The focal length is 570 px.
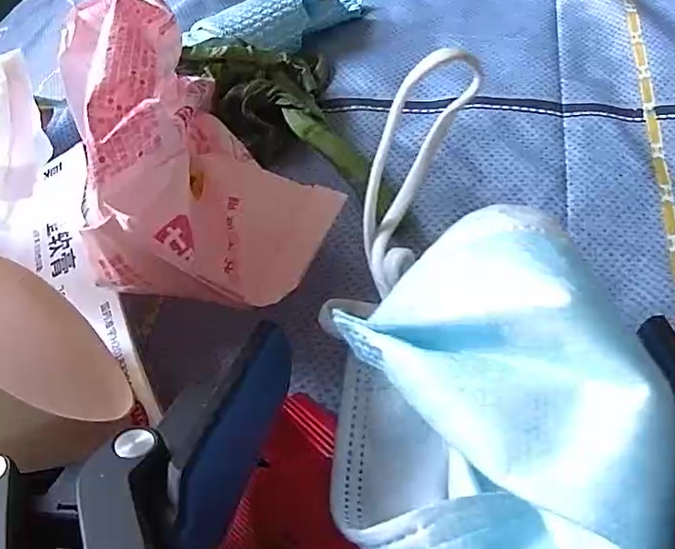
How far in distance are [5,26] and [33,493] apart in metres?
0.411

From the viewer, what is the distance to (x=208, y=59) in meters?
0.191

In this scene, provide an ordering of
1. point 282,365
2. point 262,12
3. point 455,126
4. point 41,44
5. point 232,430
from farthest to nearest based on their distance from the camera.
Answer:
1. point 41,44
2. point 262,12
3. point 455,126
4. point 282,365
5. point 232,430

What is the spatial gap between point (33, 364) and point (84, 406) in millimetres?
13

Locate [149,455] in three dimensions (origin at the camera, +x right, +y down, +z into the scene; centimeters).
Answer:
(-2.9, 2.8, 8.0)

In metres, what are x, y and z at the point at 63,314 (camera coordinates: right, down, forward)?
(-0.063, 0.011, 0.119)

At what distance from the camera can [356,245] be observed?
170 mm

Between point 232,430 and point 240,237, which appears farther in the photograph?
point 240,237

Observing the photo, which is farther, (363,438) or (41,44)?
(41,44)

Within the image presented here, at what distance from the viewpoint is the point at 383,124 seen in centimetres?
19.7

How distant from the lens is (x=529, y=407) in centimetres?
8.0

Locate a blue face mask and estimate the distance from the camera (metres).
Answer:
(521, 413), 0.080 metres

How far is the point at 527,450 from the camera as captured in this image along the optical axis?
77 mm

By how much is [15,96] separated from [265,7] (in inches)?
5.11

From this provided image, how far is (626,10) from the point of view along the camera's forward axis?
20.7cm

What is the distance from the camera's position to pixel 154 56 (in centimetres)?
12.3

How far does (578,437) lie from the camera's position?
2.92 inches
